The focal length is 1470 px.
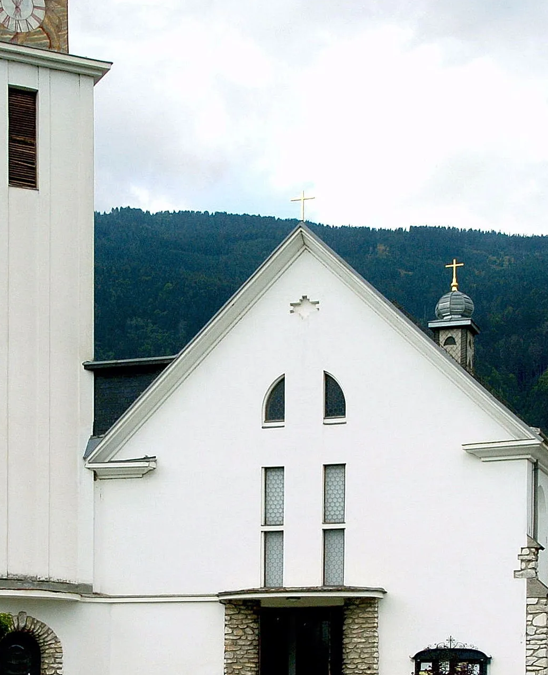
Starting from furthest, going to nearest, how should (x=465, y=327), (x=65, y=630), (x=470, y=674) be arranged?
(x=465, y=327)
(x=65, y=630)
(x=470, y=674)

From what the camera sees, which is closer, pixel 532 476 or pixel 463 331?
pixel 532 476

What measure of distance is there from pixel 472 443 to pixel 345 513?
329cm

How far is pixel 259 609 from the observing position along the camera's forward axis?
32.8 meters

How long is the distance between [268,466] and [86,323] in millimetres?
6110

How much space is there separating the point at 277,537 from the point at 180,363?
15.3 ft

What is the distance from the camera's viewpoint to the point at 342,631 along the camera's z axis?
31782mm

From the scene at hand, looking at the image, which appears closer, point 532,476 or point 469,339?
point 532,476

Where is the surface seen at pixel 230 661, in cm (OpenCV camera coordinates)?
(-96, 708, 3238)

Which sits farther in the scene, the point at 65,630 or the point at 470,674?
the point at 65,630

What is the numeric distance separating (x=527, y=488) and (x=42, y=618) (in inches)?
451

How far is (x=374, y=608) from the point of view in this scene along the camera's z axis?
31.1m

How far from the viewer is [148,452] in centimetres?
3432

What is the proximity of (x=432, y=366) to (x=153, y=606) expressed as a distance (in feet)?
27.9

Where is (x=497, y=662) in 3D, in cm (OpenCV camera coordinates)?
(445, 646, 2951)

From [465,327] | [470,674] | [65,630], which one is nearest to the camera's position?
[470,674]

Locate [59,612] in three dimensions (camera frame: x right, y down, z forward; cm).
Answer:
(-489, 626, 3370)

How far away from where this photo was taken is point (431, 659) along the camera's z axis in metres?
30.2

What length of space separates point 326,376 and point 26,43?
1111cm

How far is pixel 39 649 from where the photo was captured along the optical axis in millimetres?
33564

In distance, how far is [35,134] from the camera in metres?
35.4

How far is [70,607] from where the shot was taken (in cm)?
3382

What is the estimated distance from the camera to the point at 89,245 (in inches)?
1414
